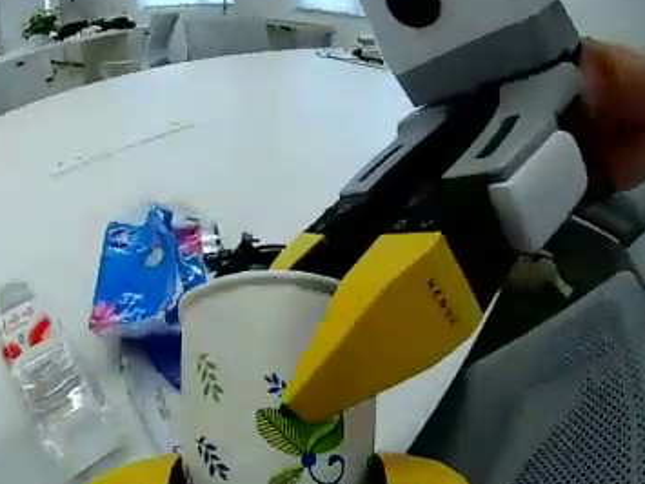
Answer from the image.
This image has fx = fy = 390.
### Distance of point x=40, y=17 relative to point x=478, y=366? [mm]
3955 mm.

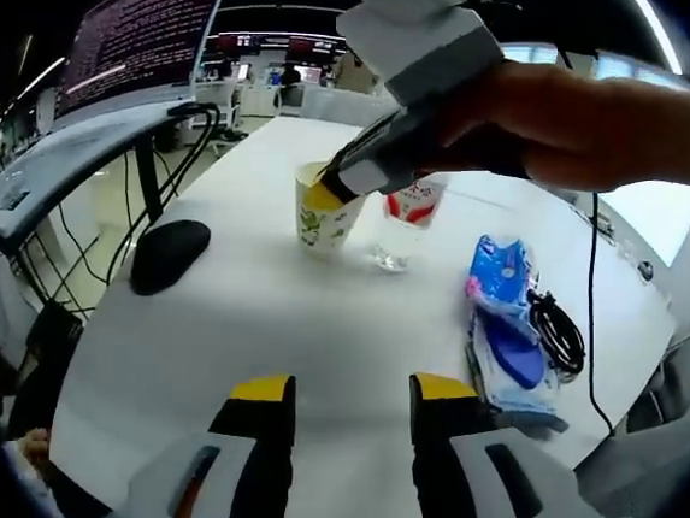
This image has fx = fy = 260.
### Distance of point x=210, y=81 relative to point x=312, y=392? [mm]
3133 mm.

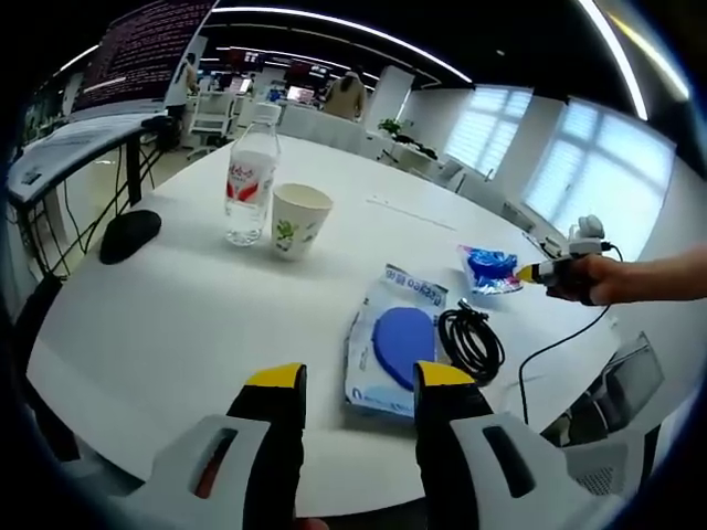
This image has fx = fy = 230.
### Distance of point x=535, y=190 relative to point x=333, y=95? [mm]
2685 mm.

